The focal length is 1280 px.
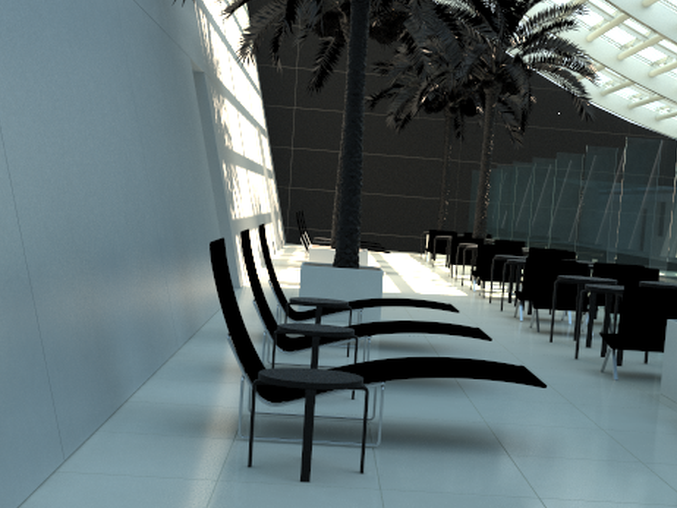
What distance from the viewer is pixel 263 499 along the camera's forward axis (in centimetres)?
606

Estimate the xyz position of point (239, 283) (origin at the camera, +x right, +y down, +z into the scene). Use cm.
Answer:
(-151, 47, 1986)

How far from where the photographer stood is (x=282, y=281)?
72.7ft

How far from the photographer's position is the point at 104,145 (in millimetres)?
9587

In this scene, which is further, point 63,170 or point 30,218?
point 63,170

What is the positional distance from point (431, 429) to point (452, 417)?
1.82ft

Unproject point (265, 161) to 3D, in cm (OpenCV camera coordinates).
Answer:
(-197, -249, 3580)

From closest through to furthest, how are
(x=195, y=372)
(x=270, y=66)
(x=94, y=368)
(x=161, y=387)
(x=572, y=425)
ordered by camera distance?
(x=94, y=368), (x=572, y=425), (x=161, y=387), (x=195, y=372), (x=270, y=66)

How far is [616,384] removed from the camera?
11.2 m

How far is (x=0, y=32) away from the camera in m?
6.95

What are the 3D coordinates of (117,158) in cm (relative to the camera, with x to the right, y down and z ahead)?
(-169, -71, 1009)

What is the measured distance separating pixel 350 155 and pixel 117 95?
18.4ft

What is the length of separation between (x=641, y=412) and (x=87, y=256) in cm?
433

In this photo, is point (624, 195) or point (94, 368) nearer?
point (94, 368)

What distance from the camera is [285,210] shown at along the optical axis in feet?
133

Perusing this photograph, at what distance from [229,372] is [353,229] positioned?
5.78 metres

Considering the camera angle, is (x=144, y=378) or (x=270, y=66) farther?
(x=270, y=66)

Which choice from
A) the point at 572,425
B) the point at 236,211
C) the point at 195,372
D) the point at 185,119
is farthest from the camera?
the point at 236,211

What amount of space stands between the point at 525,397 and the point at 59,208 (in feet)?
13.7

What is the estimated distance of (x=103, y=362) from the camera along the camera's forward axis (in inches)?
319

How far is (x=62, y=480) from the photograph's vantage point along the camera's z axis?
622cm

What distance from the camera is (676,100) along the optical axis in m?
33.9

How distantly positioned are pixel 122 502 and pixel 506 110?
32114 mm
